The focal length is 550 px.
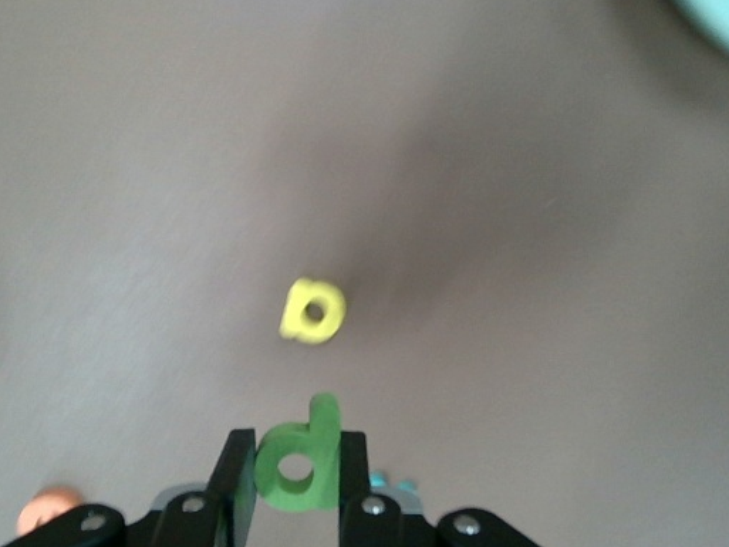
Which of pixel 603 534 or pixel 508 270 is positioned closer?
pixel 508 270

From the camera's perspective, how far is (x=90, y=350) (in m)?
0.238

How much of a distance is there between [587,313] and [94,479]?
24.1cm

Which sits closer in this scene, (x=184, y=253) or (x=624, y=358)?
(x=184, y=253)

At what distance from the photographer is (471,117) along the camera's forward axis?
242 mm

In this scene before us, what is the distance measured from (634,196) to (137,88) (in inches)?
8.84

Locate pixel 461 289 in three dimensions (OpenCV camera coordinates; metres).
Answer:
(0.044, 0.007, 0.253)

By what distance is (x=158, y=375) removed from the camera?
0.797 ft

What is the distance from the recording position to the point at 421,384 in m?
0.258

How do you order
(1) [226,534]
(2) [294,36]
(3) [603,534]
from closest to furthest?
1. (1) [226,534]
2. (2) [294,36]
3. (3) [603,534]

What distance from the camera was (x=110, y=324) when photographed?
23.7 centimetres

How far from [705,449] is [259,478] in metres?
0.236

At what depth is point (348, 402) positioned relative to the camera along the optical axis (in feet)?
0.836

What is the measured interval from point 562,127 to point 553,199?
3.2cm

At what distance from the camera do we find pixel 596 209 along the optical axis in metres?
0.254

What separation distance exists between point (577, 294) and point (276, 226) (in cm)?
14.2

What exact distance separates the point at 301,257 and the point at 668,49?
186 millimetres

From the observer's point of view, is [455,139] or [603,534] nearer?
[455,139]

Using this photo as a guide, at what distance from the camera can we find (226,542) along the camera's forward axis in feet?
0.407

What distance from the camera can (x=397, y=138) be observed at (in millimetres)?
239

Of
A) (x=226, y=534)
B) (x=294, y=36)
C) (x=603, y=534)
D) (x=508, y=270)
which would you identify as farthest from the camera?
(x=603, y=534)

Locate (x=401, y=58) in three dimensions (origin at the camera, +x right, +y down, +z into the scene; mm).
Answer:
(16, -92, 234)

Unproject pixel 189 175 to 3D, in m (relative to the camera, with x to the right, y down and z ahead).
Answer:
(-0.075, -0.042, 0.232)
